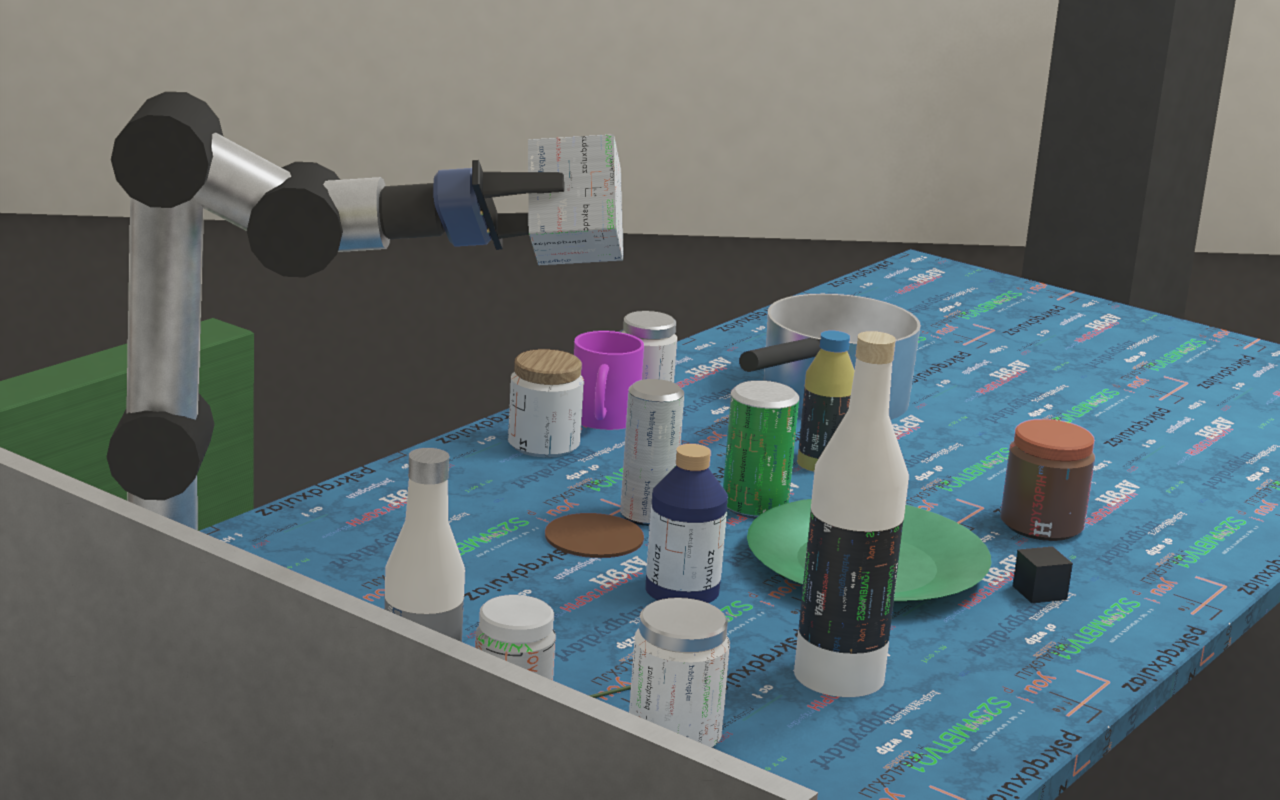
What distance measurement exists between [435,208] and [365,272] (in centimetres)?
352.6

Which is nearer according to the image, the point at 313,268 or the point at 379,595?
the point at 313,268

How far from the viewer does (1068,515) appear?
2105 mm

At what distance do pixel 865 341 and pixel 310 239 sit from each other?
0.455 metres

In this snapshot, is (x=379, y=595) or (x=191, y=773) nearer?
(x=191, y=773)

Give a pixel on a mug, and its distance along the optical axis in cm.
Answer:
[607,376], 229.3 cm

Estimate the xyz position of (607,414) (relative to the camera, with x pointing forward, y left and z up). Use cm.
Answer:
(230.8, 3.5, -1.5)

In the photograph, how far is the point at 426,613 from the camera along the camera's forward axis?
162.9cm

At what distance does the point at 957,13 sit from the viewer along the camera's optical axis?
5.594 meters

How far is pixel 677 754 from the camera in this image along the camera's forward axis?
136.9cm

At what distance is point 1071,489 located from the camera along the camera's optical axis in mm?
2095

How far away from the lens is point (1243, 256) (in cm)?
589.3

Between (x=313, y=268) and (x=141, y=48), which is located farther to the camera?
(x=141, y=48)

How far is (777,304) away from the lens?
2455 mm

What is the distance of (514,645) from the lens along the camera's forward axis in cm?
163.3

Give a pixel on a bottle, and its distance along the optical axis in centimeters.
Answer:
[825, 397], 221.2 centimeters

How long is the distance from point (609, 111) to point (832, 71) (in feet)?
1.923

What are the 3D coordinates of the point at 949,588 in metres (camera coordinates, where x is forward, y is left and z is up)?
(1.964, -0.280, -0.170)

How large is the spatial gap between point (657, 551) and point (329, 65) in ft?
12.339
